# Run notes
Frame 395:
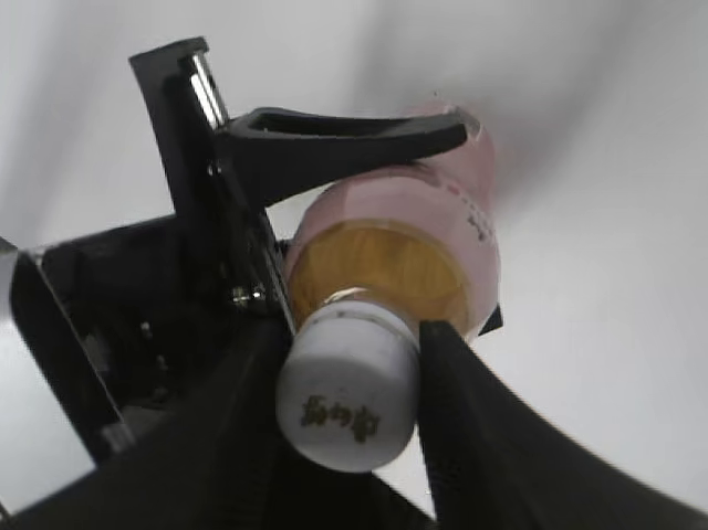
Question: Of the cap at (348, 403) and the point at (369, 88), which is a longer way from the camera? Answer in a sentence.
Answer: That's the point at (369, 88).

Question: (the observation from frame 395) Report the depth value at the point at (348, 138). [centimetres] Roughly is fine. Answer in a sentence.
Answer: The depth is 15 cm.

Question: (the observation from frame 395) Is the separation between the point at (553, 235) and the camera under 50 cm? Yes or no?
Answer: yes

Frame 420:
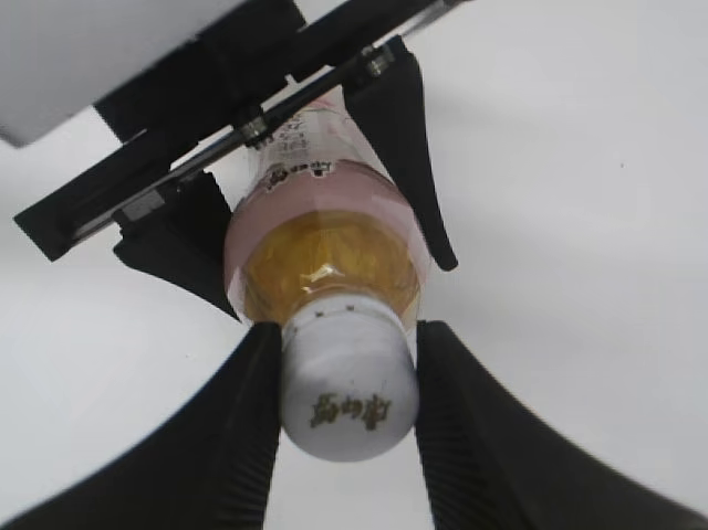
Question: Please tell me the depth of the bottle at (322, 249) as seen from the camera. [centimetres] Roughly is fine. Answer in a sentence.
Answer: It's about 13 cm away.

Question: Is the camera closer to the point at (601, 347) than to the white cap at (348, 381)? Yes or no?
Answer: no

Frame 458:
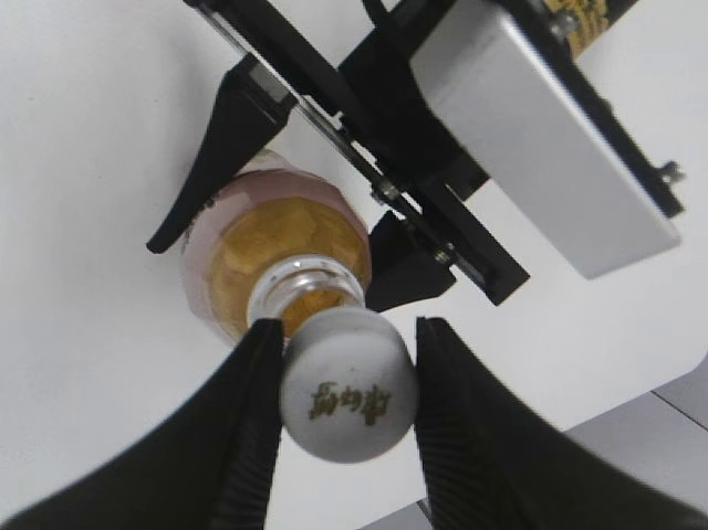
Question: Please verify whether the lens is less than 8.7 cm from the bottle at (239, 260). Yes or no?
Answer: no

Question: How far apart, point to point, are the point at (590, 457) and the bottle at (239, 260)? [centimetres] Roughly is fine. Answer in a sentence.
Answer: It's about 10 cm.

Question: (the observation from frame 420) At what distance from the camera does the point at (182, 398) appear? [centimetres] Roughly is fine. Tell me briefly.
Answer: 30 cm or so.

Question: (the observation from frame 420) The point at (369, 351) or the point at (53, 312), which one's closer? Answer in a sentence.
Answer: I'd say the point at (369, 351).

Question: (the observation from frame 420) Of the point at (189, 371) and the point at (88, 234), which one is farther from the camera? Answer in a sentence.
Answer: I'd go with the point at (189, 371).

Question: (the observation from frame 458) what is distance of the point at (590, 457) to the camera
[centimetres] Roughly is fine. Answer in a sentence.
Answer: I'd estimate 7 cm.

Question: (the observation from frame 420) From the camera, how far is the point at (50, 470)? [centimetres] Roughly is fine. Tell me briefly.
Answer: Estimated at 29 cm.

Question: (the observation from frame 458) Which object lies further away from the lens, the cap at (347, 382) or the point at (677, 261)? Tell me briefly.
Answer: Probably the point at (677, 261).

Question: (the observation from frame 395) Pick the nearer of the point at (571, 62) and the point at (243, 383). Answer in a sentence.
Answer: The closer one is the point at (243, 383).

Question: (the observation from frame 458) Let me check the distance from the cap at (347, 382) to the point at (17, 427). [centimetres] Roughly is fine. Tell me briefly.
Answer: Somewhere around 29 cm.

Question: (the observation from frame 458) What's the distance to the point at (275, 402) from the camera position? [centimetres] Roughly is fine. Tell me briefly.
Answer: Somewhere near 10 cm.

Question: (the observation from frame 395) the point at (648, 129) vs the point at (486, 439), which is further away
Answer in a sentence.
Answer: That's the point at (648, 129).

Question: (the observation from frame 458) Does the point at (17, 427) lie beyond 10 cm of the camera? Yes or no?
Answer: yes

